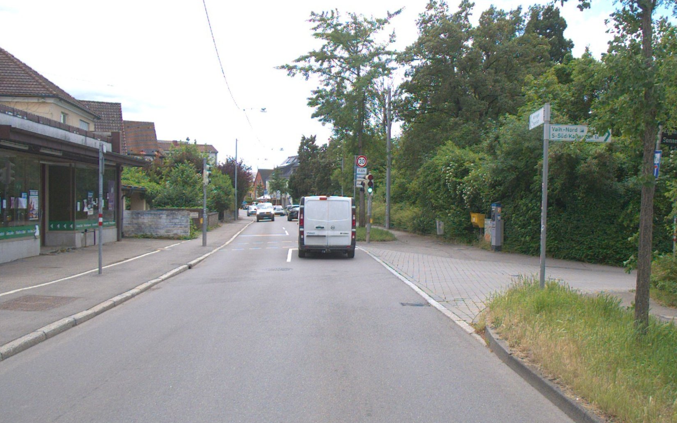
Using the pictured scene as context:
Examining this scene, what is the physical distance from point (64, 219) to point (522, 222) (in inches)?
746

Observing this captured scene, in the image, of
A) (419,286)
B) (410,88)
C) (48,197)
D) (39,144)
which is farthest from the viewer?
(410,88)

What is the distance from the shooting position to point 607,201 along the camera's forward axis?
77.3 feet

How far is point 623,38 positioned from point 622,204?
19291mm

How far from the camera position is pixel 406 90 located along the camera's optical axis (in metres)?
37.0

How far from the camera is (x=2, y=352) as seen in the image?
25.7 feet

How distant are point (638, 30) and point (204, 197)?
40.8 metres

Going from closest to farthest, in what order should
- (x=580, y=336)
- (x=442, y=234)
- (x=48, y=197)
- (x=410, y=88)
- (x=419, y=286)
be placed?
1. (x=580, y=336)
2. (x=419, y=286)
3. (x=48, y=197)
4. (x=442, y=234)
5. (x=410, y=88)

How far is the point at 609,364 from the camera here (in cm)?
566

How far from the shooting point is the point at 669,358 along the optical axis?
534 centimetres

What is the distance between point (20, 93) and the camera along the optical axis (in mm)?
38270

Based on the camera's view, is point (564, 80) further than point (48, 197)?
Yes

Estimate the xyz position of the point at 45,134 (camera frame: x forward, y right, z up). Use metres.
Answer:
(21.51, -9.31, 2.32)

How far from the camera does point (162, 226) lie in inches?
1274

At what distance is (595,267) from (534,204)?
3.71 metres

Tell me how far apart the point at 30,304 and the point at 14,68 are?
109 feet

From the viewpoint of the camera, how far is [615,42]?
614 centimetres

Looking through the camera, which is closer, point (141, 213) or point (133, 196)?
point (141, 213)

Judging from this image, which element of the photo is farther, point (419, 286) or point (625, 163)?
point (625, 163)

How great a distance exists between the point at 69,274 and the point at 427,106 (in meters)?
25.4

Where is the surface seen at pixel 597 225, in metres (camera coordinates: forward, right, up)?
(23.71, 9.36, -0.47)

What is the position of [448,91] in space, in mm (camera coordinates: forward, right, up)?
(33241, 5520, 5749)

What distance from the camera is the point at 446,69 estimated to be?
33.9 meters
